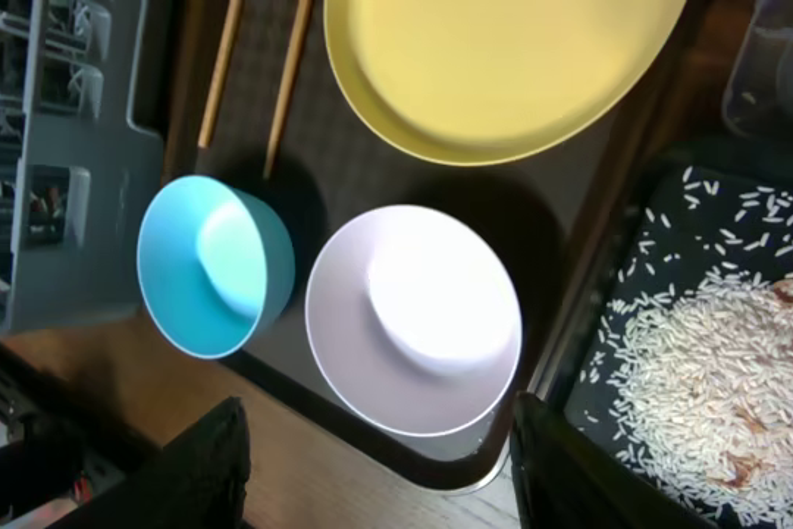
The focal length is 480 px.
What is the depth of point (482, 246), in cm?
22.9
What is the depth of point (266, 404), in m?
0.359
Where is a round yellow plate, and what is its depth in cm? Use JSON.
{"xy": [478, 78], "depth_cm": 26.2}
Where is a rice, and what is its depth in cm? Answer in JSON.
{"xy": [729, 375], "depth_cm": 21.3}
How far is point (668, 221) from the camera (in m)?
0.227
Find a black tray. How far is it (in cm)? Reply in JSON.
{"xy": [745, 163], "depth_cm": 21.0}
